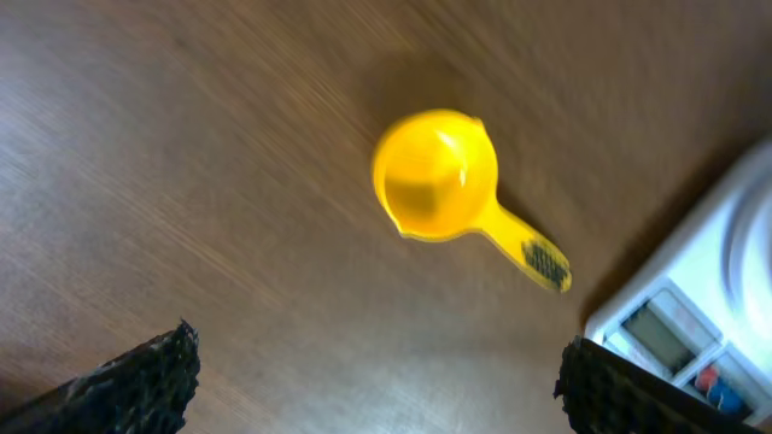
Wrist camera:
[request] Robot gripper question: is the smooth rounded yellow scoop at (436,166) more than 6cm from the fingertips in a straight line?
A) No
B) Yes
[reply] B) Yes
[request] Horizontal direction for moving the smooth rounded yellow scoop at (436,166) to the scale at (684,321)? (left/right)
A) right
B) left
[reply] A) right
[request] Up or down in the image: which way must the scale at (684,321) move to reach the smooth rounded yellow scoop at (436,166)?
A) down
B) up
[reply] B) up
